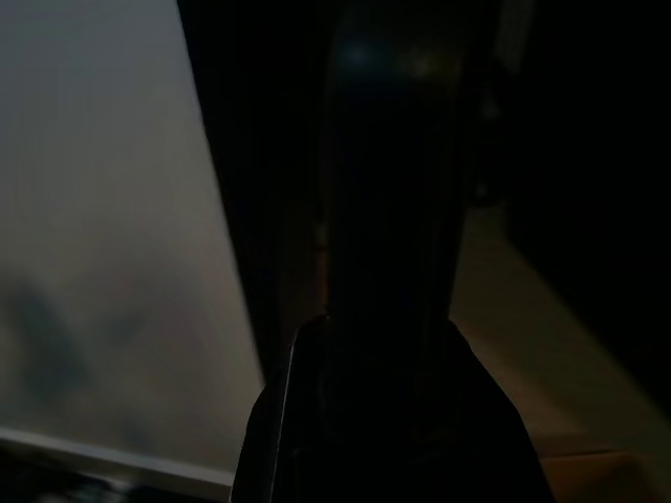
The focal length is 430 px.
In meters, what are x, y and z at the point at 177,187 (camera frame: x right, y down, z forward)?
(-0.130, -0.048, 0.348)

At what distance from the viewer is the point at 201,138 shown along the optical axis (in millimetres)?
317

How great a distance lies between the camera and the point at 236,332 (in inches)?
17.27

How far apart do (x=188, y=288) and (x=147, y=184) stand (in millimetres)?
112

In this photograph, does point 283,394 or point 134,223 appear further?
point 134,223

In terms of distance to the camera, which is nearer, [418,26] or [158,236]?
[418,26]

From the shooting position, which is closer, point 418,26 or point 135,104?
point 418,26

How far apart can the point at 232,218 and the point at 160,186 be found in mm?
65

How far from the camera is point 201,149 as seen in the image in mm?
322

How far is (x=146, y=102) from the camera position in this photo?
1.013 feet

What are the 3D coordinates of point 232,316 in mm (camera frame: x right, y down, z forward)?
(-104, 72, 426)

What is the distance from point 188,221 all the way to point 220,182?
2.34 inches

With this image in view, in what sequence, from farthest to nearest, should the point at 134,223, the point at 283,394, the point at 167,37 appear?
the point at 134,223 > the point at 167,37 > the point at 283,394

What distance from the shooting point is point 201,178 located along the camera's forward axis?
1.108 ft

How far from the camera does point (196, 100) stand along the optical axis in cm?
29.9

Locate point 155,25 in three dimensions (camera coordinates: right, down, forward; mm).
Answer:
(-117, -143, 274)

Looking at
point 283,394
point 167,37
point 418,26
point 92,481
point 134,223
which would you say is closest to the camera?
point 418,26

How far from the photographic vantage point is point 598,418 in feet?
2.849

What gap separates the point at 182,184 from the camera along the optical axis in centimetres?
34.6

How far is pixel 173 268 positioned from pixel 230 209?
0.340 feet

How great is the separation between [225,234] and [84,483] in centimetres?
66.7

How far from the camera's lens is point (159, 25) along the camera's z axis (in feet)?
0.898

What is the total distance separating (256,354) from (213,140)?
0.242m
